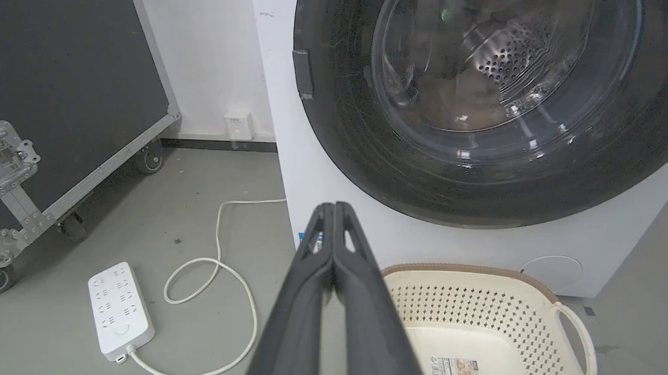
Q: How far off is the spot at pixel <409, 227> from whoever took this picture? Roughly is fine. Say it as you would aloud.
A: fifty-eight centimetres
Q: How far off is the spot at pixel <132, 371> from whoever took this picture? Roughly is fine. Say it as you would aloud.
A: fifty-nine centimetres
Q: How far off is the spot at pixel <405, 236> from whoever took this picture? Roughly is fine. Say it as you would aloud.
A: fifty-nine centimetres
